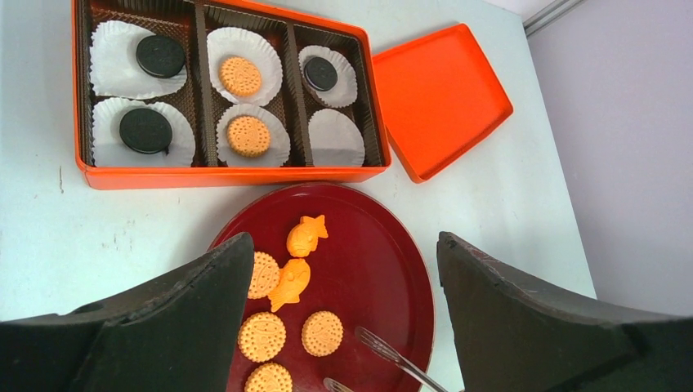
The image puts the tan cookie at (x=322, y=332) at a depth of 0.391 metres.
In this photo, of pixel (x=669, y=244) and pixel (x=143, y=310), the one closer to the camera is pixel (x=143, y=310).
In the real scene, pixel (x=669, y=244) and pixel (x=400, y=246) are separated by 0.565 metres, point to point.
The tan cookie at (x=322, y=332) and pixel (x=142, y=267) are 0.196 metres apart.
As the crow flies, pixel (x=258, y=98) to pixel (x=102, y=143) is 0.168 metres.
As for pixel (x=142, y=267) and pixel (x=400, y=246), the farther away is pixel (x=400, y=246).
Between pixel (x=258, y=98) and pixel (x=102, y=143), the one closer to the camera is pixel (x=102, y=143).
